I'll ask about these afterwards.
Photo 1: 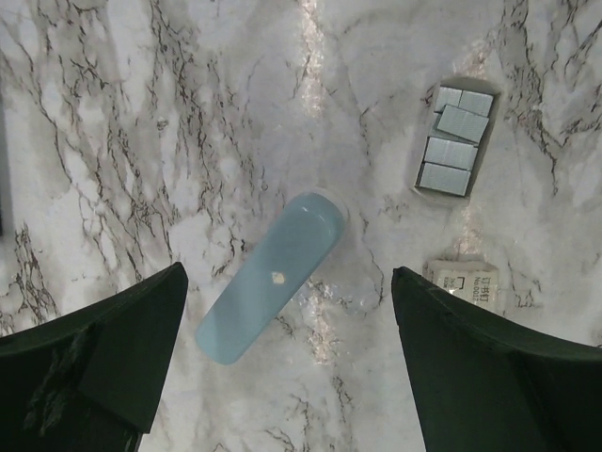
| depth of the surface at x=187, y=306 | 0.230 metres |
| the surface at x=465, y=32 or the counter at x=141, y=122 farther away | the counter at x=141, y=122 |
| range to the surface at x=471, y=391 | 0.080 metres |
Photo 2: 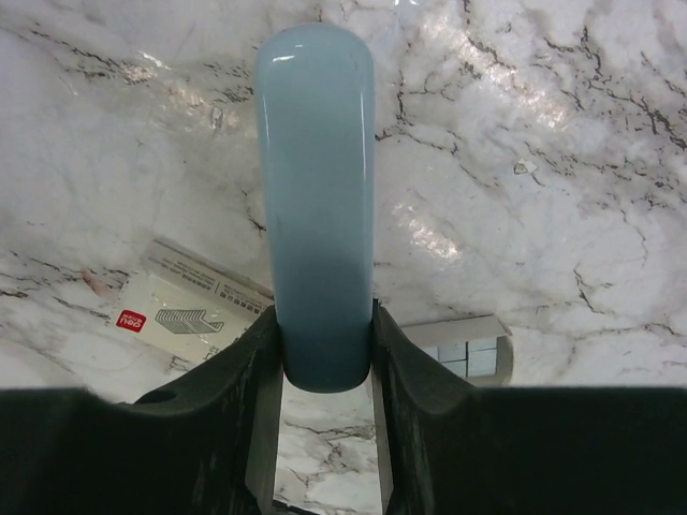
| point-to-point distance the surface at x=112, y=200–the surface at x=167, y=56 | 0.053 metres |
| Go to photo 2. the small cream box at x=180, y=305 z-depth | 0.147 metres |
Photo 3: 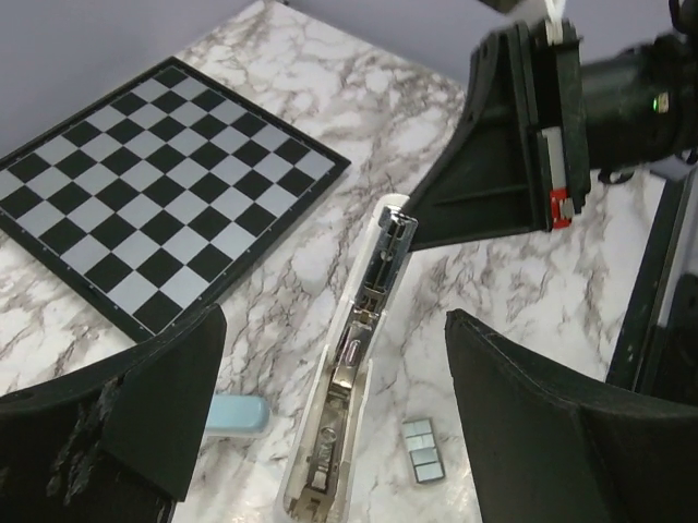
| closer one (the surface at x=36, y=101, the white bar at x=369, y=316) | the white bar at x=369, y=316 |
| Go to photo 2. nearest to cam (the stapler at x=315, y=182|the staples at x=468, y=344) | the stapler |
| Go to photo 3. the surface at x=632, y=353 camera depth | 0.463 metres |
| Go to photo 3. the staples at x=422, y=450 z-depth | 0.387 metres |
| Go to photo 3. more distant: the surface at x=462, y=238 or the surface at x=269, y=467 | the surface at x=269, y=467 |
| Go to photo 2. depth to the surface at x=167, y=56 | 0.121 metres |
